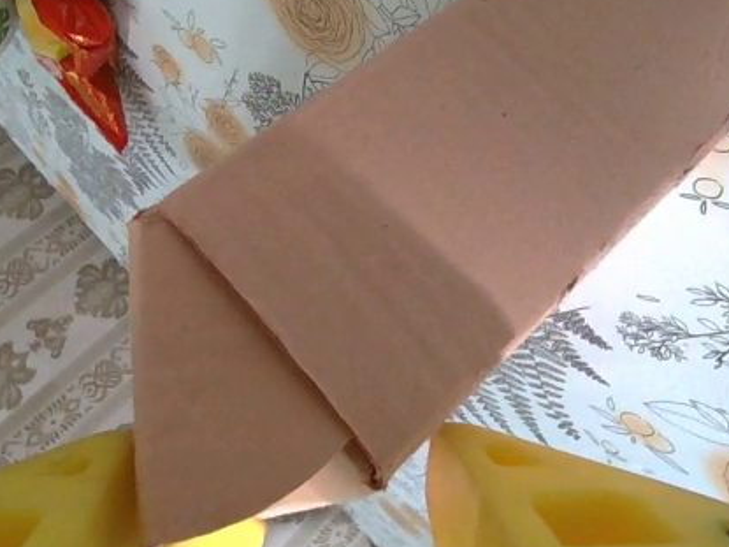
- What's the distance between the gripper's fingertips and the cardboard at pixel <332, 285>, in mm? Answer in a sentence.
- The distance separating the cardboard at pixel <332, 285> from the fingertips is 26 mm.
